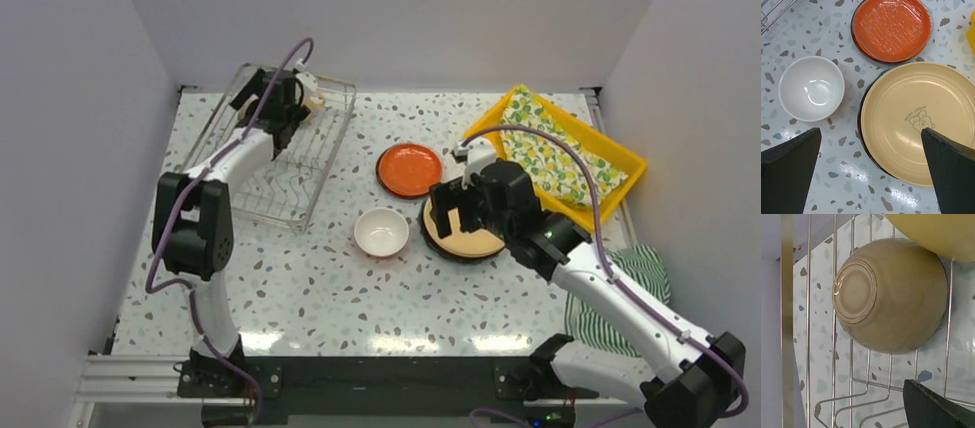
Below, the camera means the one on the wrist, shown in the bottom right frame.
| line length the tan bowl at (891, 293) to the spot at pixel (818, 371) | 23 cm |
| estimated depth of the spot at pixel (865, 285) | 21 cm |
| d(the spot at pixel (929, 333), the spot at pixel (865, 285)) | 7 cm |
